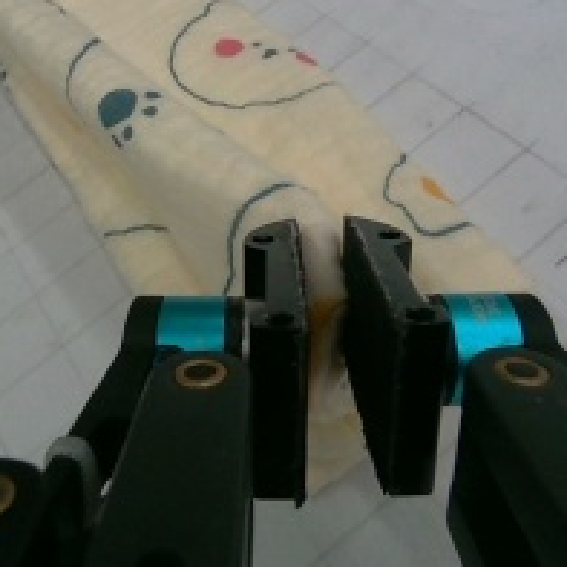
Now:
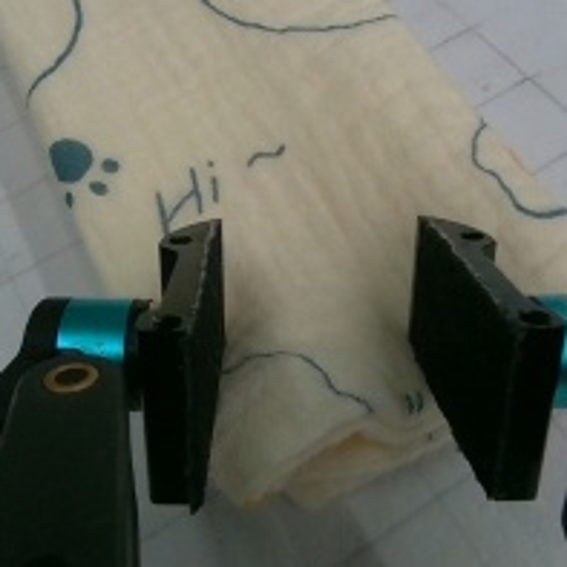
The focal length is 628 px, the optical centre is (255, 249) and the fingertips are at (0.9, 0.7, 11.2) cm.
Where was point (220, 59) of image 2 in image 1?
[195, 134]
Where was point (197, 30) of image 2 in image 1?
[183, 119]
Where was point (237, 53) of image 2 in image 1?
[208, 127]
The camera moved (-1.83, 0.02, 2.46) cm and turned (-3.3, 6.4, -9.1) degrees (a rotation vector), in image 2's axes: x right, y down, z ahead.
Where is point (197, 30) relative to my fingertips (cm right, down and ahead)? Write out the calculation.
Same point in image 1: (183, 119)
Lens distortion: small
Corrected for the turn = (183, 119) rotated by (3.3, -6.4, 9.1) degrees = (135, 62)
Shift in x = 135 − 197 = -62 px
Pixels from centre = 135 − 255 = -120 px
Depth = (focal length × move right − pixels from centre × move ahead) ÷ shift = (628 × (-1.83) − (-120) × 2.46) ÷ (-62) = (-1149.24 − (-295.2)) ÷ (-62) = -854.04 ÷ (-62) = 13.8 cm
Right of the camera = (x − centre x) × depth ÷ focal length = (197 − 255) × 13.8 ÷ 628 = -1.3 cm
Down from the camera = (y − centre y) × depth ÷ focal length = (30 − 249) × 13.8 ÷ 628 = -4.8 cm
From the fingertips = (right, down, depth) − fingertips = (-1.3, -4.8, 13.8) − (0.9, 0.7, 11.2) = (-2.2, -5.5, 2.6) cm
If I closed now, would that point be between the fingertips? no
